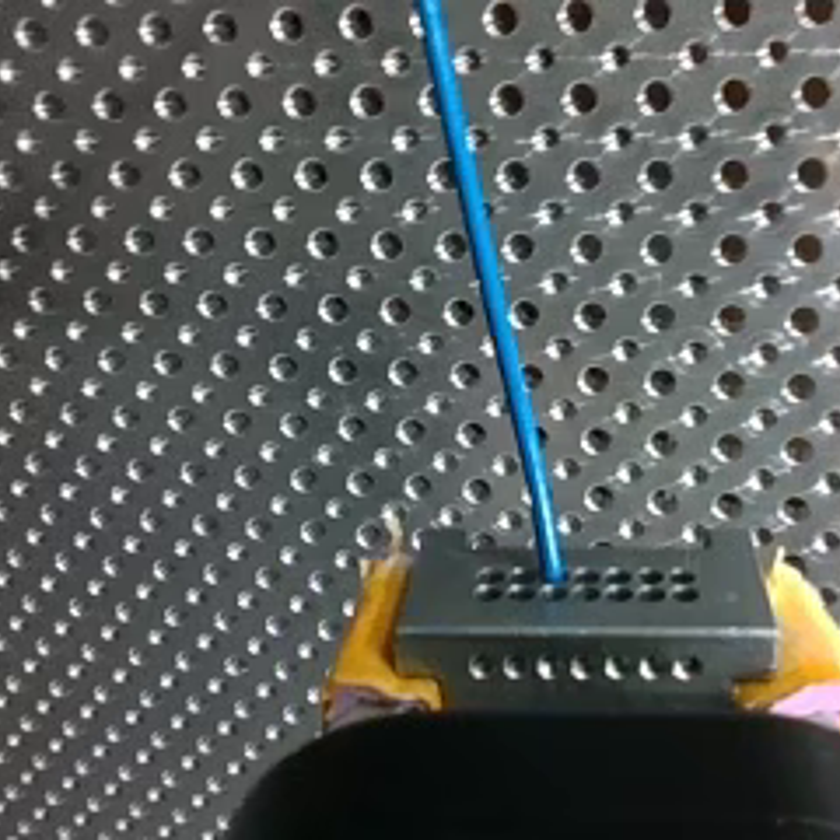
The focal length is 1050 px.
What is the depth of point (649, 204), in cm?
28.8
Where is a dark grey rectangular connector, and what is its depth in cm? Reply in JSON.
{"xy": [635, 638], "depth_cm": 11.0}
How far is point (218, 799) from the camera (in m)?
0.43
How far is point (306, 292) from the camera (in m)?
0.32
